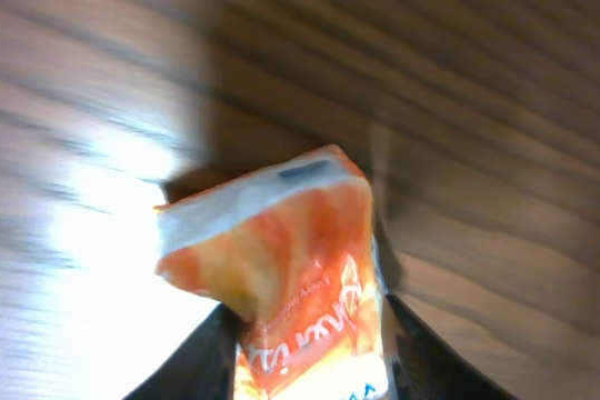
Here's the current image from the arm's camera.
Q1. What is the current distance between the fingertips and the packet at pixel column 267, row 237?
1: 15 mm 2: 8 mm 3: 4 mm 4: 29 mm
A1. 4

